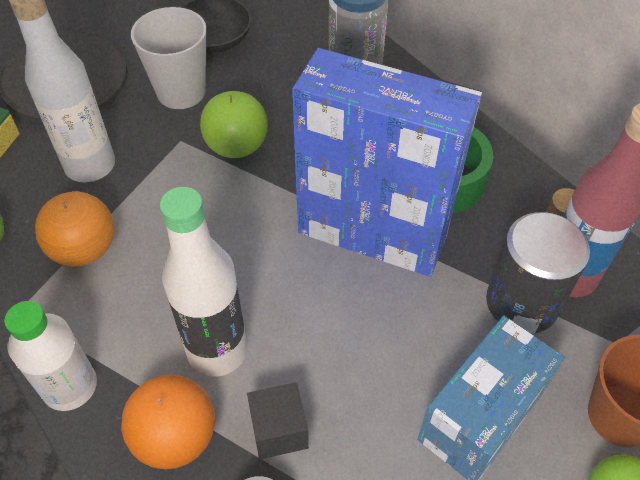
Operator: How far away does point (264, 197) sit from the point where this was shot? Use cm. A rough figure will do.
Robot: 83
Operator: Estimate the distance from the camera to the can located at (537, 270). Use cm. A rough figure will do.
Robot: 64
Operator: In terms of distance from the camera, does the bottle located at (49, 356) exceed point (422, 239)? Reply YES or NO.
Robot: NO
Operator: Depth to the box located at (379, 157), please. Use cm. A rough figure will do.
Robot: 65
Operator: How far into the scene is point (199, 439), counting from the camera? Use cm. A rough figure will do.
Robot: 61
Operator: Estimate the distance from the camera to point (347, 88). Use cm. A rough figure will do.
Robot: 63
Operator: Compare the depth of point (84, 106) and point (116, 24). Which is farther?
Robot: point (116, 24)
